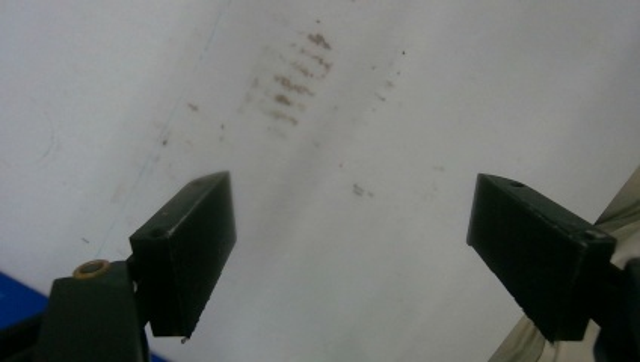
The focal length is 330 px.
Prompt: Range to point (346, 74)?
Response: 21.8 centimetres

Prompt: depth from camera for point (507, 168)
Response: 23.0 centimetres

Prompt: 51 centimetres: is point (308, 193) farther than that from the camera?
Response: No

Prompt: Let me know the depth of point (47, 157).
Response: 22.4 centimetres

